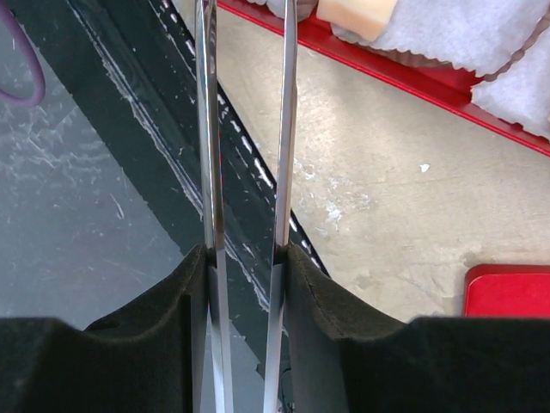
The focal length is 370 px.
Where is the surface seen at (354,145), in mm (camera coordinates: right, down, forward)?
(51, -40, 248)

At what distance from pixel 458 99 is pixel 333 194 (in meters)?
0.101

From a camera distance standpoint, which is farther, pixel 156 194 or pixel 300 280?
pixel 156 194

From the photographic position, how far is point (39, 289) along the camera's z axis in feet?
1.407

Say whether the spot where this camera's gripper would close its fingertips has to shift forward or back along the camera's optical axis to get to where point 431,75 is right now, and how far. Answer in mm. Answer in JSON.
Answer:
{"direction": "forward", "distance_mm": 52}

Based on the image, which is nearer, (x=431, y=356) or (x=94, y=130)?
(x=431, y=356)

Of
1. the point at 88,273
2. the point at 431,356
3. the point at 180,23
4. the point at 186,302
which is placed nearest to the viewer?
the point at 431,356

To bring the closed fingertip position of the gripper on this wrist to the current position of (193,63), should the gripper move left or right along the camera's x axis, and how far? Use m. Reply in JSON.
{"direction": "left", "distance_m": 0.043}

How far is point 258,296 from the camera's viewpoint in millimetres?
334

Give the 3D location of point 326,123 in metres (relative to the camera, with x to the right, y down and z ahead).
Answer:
(0.033, -0.054, 0.245)

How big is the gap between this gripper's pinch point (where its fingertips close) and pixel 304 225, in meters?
0.145

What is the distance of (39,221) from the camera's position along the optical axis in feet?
1.188

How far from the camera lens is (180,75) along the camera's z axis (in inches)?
9.84

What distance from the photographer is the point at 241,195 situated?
287 mm

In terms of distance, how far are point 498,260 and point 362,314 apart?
0.226 meters

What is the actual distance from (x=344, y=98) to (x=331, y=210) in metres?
0.082

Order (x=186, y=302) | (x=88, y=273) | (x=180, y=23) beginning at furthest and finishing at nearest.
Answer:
1. (x=88, y=273)
2. (x=180, y=23)
3. (x=186, y=302)

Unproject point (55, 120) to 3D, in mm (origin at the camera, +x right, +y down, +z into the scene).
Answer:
(-178, -70, 291)

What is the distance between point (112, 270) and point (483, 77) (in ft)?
1.149

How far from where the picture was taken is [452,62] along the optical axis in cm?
19.5

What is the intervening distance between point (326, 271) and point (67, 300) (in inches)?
12.46

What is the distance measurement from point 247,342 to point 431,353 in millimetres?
362

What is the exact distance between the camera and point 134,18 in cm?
23.8

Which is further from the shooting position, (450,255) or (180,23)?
(450,255)

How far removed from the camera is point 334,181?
10.44 inches

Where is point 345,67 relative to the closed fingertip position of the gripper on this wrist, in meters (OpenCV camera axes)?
(0.052, -0.100, 0.076)

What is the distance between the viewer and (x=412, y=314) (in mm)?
307
